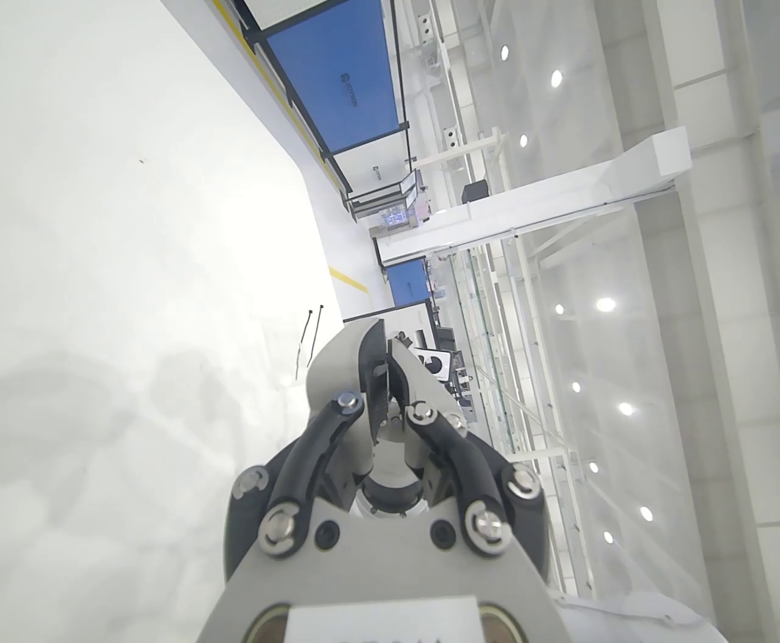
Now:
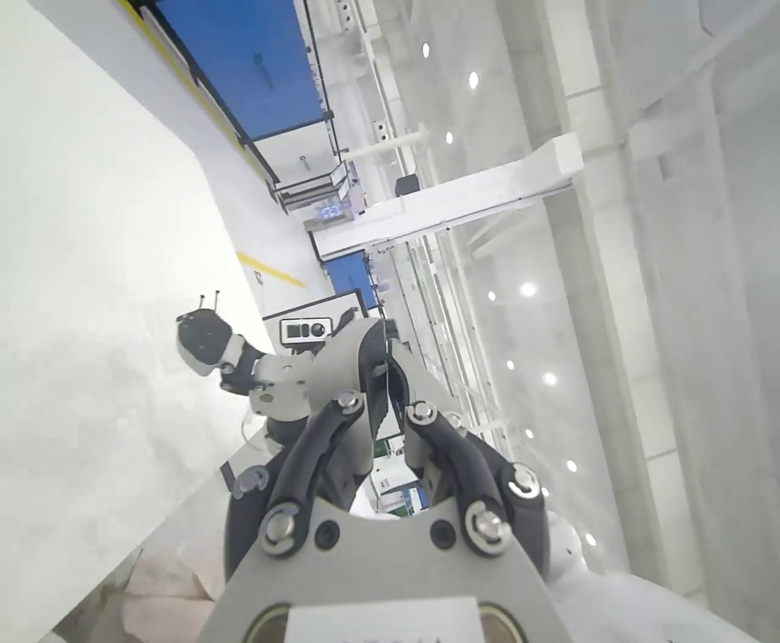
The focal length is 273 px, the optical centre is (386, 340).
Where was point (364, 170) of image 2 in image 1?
[431, 177]
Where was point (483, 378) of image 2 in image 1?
[543, 398]
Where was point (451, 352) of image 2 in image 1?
[507, 367]
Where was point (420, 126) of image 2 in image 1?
[494, 131]
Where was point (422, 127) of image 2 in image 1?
[496, 131]
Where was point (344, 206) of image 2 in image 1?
[409, 214]
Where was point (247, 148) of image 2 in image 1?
[327, 161]
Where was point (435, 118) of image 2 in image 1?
[508, 122]
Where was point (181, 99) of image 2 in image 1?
[274, 118]
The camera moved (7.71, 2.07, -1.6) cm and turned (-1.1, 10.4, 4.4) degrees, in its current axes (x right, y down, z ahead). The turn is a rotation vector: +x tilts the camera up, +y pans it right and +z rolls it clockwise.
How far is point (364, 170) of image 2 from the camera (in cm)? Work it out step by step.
Same point in image 1: (431, 177)
Lens distortion: small
Without the rotation = (431, 177) rotated by (1.1, -10.4, -4.4) degrees = (369, 170)
Parallax in x = 369 − 364 = 5 px, too small to triangulate
Depth by eye ≈ 462.2 cm
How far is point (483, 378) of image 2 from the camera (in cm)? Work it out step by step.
Same point in image 1: (543, 398)
Lens distortion: small
Without the rotation = (543, 398) rotated by (1.1, -10.4, -4.4) degrees = (486, 379)
Parallax in x = 486 − 483 = 3 px, too small to triangulate
Depth by eye ≈ 519.4 cm
